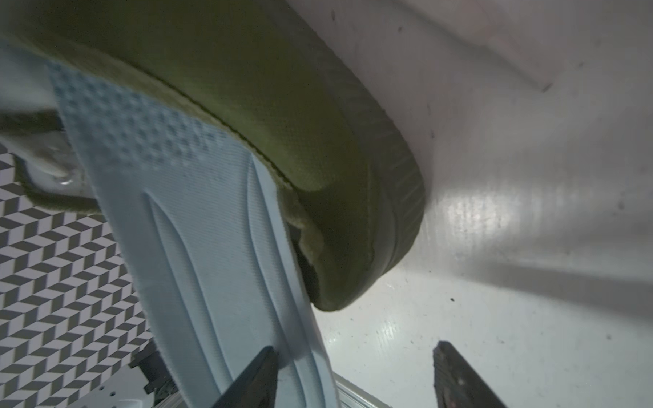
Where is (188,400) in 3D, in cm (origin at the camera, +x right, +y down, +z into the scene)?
(-6.1, 8.1, 10.6)

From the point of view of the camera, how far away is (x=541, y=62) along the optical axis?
63 mm

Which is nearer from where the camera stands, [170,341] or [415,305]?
[170,341]

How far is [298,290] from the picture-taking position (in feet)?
0.276

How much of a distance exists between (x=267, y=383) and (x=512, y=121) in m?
0.110

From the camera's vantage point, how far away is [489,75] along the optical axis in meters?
0.071

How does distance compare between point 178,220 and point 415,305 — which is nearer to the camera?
point 178,220

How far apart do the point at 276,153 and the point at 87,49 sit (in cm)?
5.3

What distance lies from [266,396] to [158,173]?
0.082 m

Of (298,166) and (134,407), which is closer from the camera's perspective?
(298,166)

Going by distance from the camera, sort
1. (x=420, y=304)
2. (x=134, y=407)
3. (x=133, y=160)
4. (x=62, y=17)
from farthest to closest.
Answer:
1. (x=134, y=407)
2. (x=420, y=304)
3. (x=133, y=160)
4. (x=62, y=17)

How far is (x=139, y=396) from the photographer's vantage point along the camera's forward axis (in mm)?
436

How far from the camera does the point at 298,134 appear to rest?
0.237 feet

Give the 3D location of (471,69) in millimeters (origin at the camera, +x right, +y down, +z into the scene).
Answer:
(43, -37, 73)

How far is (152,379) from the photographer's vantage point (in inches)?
17.82

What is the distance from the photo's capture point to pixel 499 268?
0.095 metres

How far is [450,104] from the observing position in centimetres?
8.1

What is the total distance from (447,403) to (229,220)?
0.094 m

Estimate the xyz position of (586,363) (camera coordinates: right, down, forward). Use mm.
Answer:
(100, 57, 89)

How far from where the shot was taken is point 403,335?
0.488ft

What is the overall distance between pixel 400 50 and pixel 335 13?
0.095ft

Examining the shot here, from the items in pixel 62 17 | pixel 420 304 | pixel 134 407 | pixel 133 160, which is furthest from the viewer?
pixel 134 407

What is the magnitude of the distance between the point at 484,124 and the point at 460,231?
0.041 meters
